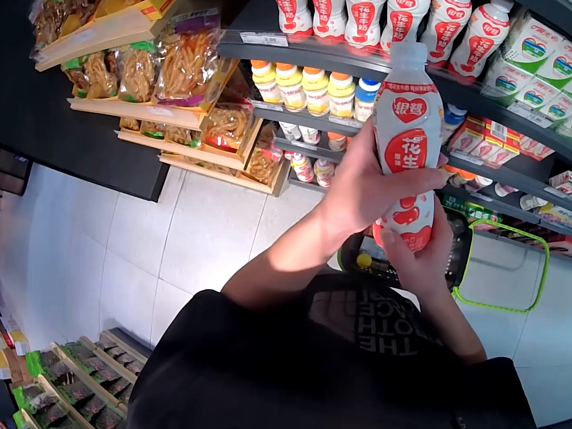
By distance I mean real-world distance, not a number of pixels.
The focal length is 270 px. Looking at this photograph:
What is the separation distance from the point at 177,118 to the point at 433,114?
2.026 ft

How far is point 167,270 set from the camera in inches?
58.83

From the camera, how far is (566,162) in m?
0.530

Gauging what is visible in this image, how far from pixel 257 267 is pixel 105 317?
1.813m

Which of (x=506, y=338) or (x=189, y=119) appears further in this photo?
(x=506, y=338)

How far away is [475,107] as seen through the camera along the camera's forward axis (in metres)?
0.433

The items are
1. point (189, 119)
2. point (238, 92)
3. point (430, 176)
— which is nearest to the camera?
point (430, 176)

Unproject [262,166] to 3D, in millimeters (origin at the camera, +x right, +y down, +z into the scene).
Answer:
(-121, -236, 1319)

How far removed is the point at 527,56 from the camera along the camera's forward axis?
0.736 feet

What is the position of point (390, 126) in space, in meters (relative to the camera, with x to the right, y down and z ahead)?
(0.084, -0.074, 0.204)

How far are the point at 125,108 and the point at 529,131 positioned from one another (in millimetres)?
1015

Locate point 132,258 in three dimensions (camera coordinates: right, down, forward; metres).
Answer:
(-0.996, 0.274, 1.503)

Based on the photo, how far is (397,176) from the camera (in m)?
0.215

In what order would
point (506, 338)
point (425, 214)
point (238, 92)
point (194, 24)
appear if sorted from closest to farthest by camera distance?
1. point (425, 214)
2. point (194, 24)
3. point (238, 92)
4. point (506, 338)

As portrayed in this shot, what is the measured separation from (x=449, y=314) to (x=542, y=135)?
444 mm

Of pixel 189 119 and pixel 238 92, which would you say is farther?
pixel 238 92

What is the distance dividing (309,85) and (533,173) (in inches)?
27.43

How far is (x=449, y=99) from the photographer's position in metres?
0.472

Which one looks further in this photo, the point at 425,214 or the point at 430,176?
the point at 425,214

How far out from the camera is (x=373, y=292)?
1.183 feet

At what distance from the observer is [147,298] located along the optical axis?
1450mm

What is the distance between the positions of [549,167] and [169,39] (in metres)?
1.158

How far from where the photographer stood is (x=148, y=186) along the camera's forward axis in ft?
4.682
